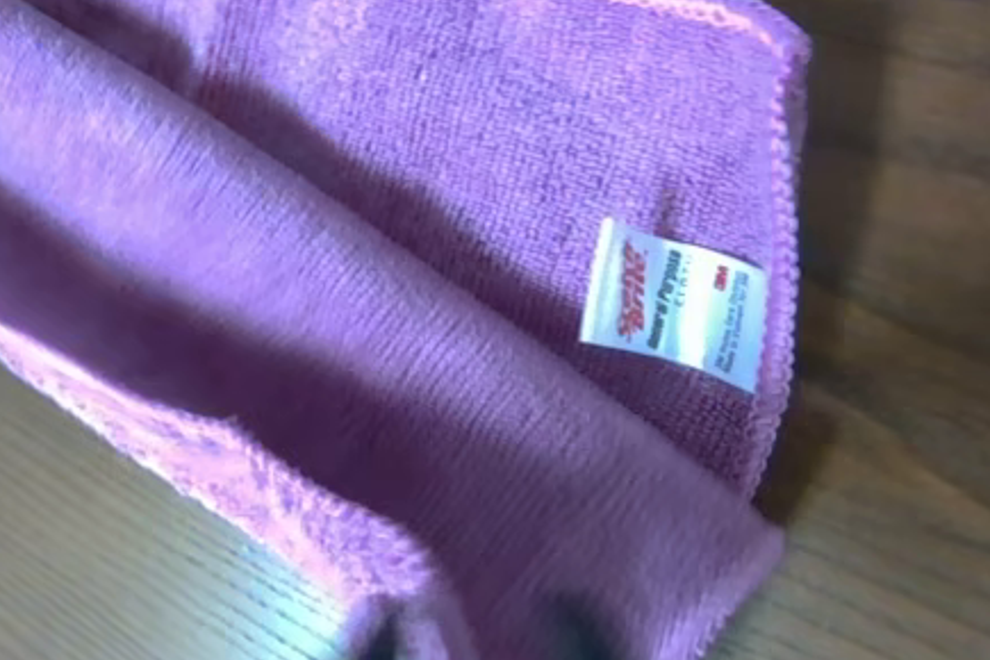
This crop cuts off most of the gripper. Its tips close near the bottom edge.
Before grasping the cloth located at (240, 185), what lateral and vertical alignment move is needed?
A) right 0.046 meters / down 0.045 meters
B) right 0.046 meters / up 0.045 meters
C) left 0.046 meters / up 0.045 meters
D) left 0.046 meters / down 0.045 meters
Answer: C
Along the gripper's axis, how far is the cloth ahead of the jaws?
A) 0.075 meters
B) 0.150 meters
C) 0.019 meters
D) 0.037 meters
Answer: A
